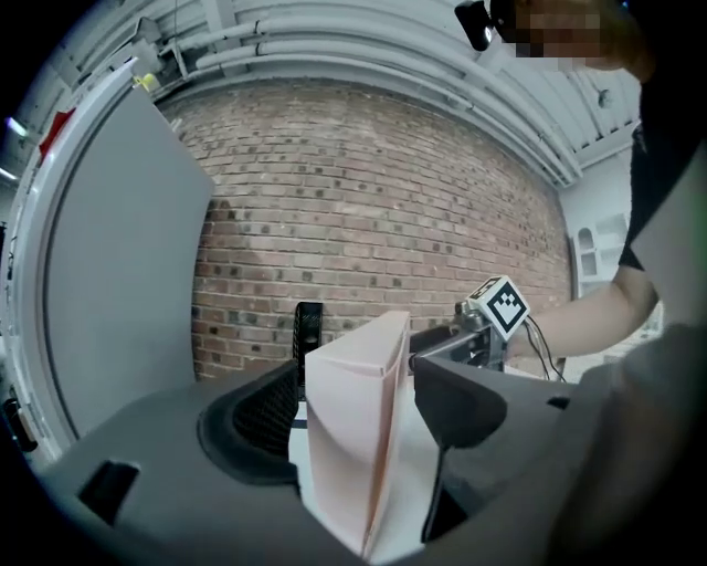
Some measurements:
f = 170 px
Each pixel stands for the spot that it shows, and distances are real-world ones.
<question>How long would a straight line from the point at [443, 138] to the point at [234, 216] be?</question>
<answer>126.3 centimeters</answer>
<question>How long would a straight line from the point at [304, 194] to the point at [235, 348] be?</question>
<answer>67.8 centimeters</answer>
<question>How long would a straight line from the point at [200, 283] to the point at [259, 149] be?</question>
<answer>65.4 centimeters</answer>
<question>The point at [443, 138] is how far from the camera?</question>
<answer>80.4 centimeters</answer>
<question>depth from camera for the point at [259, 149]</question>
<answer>60.0 centimeters</answer>
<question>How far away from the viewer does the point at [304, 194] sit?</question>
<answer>62.8 centimeters</answer>
